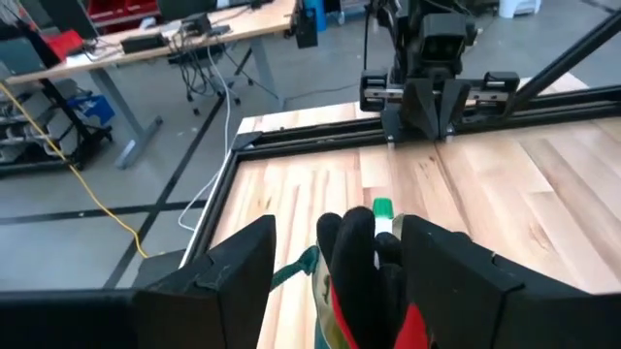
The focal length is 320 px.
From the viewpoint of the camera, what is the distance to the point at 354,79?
277.4 centimetres

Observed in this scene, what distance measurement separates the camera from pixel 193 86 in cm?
311.0

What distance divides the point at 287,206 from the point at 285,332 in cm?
21.2

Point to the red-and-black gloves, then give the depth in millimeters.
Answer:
[364,276], 153 millimeters

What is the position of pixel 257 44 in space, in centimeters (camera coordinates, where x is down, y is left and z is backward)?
(-107.2, 44.5, -251.4)

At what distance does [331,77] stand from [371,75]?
8.659 ft

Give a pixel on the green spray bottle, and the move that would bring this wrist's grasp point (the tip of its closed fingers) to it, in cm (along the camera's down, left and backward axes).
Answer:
[382, 210], offset (0.4, -3.7, -10.4)

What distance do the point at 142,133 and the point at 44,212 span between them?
90.9 cm

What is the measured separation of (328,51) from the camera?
3393 mm

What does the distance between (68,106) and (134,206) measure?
1226mm

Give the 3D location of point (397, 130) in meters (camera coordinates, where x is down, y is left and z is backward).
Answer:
(-0.090, -0.161, -0.599)

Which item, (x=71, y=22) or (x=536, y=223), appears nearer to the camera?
(x=536, y=223)

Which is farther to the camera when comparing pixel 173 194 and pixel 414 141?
pixel 173 194

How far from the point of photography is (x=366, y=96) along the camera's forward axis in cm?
40.9

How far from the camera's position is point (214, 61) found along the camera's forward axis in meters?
2.870

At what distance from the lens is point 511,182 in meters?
0.480

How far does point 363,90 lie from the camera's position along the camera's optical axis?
40.2 centimetres

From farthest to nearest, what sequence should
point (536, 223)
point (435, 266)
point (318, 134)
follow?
point (318, 134) → point (536, 223) → point (435, 266)

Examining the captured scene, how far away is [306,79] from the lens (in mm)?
2951
